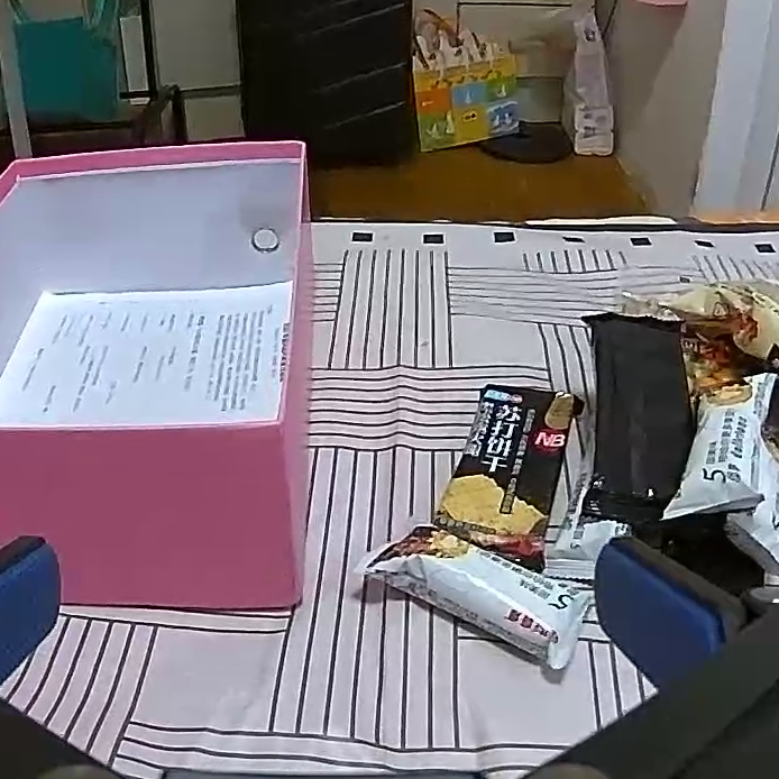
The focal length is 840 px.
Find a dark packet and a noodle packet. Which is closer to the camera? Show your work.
Dark packet: pixel (498, 494), depth ≈ 40.2 cm
Noodle packet: pixel (442, 569), depth ≈ 35.1 cm
Depths: 35.1 < 40.2
Closer: noodle packet
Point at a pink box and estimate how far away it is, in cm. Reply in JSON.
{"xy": [174, 509], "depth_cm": 32.6}
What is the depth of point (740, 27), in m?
1.23
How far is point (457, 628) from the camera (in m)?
0.35
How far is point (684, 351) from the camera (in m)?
0.46
